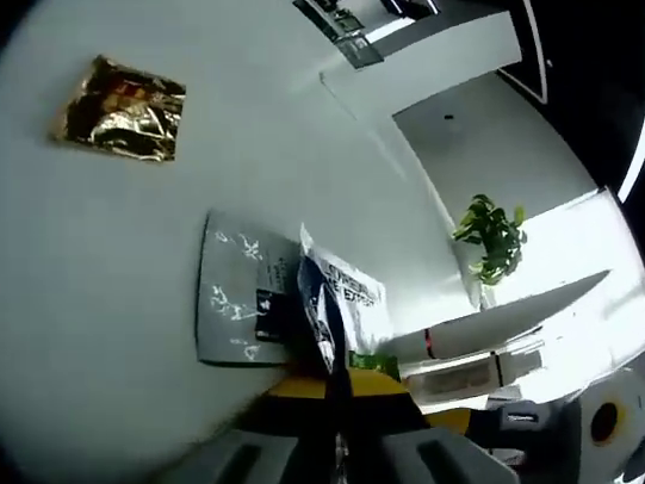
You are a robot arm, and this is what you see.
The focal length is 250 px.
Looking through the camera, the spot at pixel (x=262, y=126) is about 0.16 meters away.
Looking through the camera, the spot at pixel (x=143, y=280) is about 0.07 meters away.
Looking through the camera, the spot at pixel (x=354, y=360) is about 0.13 meters away.
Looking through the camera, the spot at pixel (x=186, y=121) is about 0.11 meters away.
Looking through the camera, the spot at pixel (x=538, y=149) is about 1.96 meters away.
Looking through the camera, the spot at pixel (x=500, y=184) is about 2.19 meters away.
